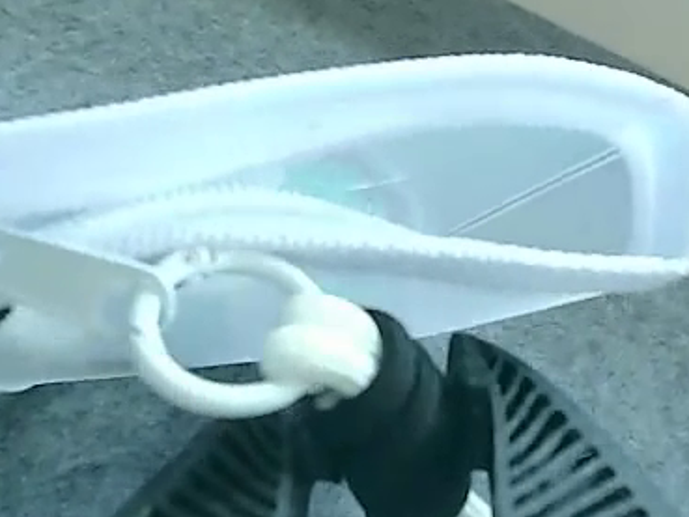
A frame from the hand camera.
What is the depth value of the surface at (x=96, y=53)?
Estimated at 14.7 inches.
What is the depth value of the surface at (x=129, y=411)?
Estimated at 10.8 inches.
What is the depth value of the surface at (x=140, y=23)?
Estimated at 15.3 inches.
